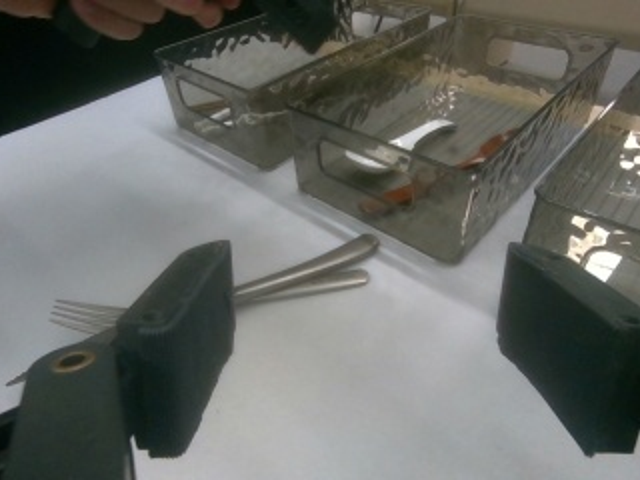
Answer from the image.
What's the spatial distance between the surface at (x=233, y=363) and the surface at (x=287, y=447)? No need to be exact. It's about 6cm.
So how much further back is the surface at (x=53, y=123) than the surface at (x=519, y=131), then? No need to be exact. by 22cm
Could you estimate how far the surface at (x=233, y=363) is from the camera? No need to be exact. It's 25cm away.
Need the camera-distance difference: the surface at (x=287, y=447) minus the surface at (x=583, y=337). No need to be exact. 14cm more distance.
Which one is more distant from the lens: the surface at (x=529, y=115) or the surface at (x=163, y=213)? I think the surface at (x=529, y=115).
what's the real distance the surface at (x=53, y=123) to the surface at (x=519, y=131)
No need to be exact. Just about 48cm.
